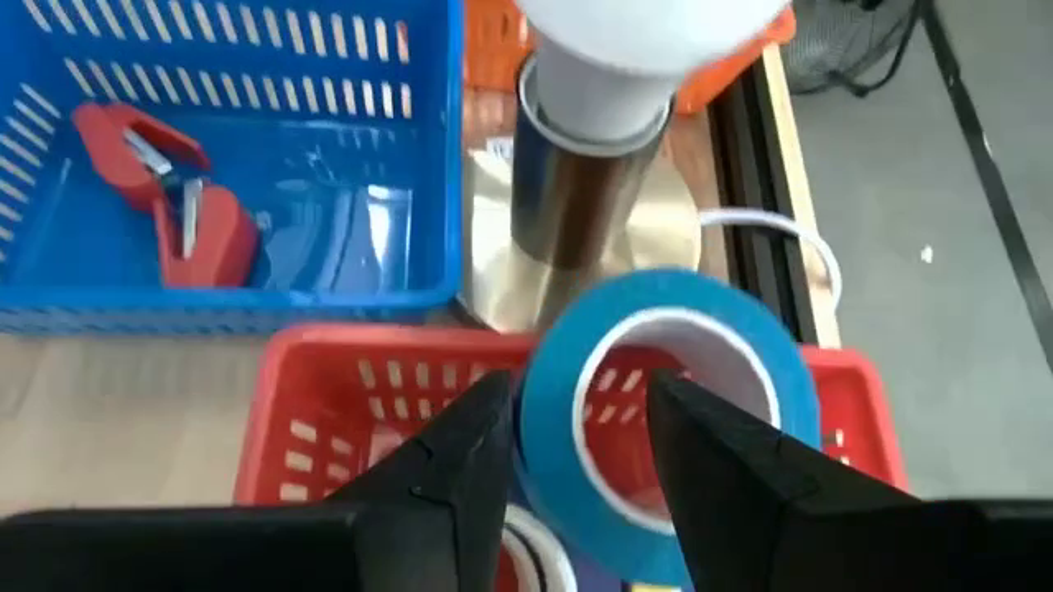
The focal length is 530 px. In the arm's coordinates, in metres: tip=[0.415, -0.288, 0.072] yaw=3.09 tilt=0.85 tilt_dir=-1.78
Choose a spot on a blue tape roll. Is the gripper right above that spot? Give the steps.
Blue tape roll: pixel (667, 309)
Where the gripper would land: (588, 387)
Offset right in the picture ≈ 0.015 m
Offset up in the picture ≈ 0.015 m
Picture right, in the arm's axes = (cos(yaw), sin(yaw)) = (cos(3.09), sin(3.09)) = (-0.999, 0.052)
Picture up, in the arm's axes = (-sin(yaw), cos(yaw)) = (-0.052, -0.999)
Move = offset right × picture right + offset up × picture up = 0.015 × (-0.999, 0.052) + 0.015 × (-0.052, -0.999) = (-0.016, -0.014) m
Target = tip + move = (0.415, -0.288) + (-0.016, -0.014) = (0.399, -0.302) m
Distance to move = √((-0.016)² + (-0.014)²) = 0.021 m
Lined up (within 0.02 m)? 0.021 ≥ 0.02, so no
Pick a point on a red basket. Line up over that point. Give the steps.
Red basket: pixel (359, 380)
Where the gripper would land: (588, 387)
Offset right in the picture ≈ -0.050 m
Offset up in the picture ≈ 0.009 m
Picture right, in the arm's axes = (cos(yaw), sin(yaw)) = (cos(3.09), sin(3.09)) = (-0.999, 0.052)
Picture up, in the arm's axes = (-sin(yaw), cos(yaw)) = (-0.052, -0.999)
Move = offset right × picture right + offset up × picture up = -0.050 × (-0.999, 0.052) + 0.009 × (-0.052, -0.999) = (0.049, -0.012) m
Target = tip + move = (0.415, -0.288) + (0.049, -0.012) = (0.464, -0.300) m
Distance to move = √(0.049² + (-0.012)²) = 0.050 m
Lined up before the move (within 0.02 m)? 0.050 ≥ 0.02, so no
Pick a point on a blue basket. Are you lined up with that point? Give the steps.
Blue basket: pixel (308, 84)
Where the gripper would land: (588, 387)
Offset right in the picture ≈ -0.087 m
Offset up in the picture ≈ 0.125 m
Picture right, in the arm's axes = (cos(yaw), sin(yaw)) = (cos(3.09), sin(3.09)) = (-0.999, 0.052)
Picture up, in the arm's axes = (-sin(yaw), cos(yaw)) = (-0.052, -0.999)
Move = offset right × picture right + offset up × picture up = -0.087 × (-0.999, 0.052) + 0.125 × (-0.052, -0.999) = (0.080, -0.129) m
Target = tip + move = (0.415, -0.288) + (0.080, -0.129) = (0.495, -0.417) m
Distance to move = √(0.080² + (-0.129)²) = 0.152 m
Lined up (within 0.02 m)? 0.152 ≥ 0.02, so no
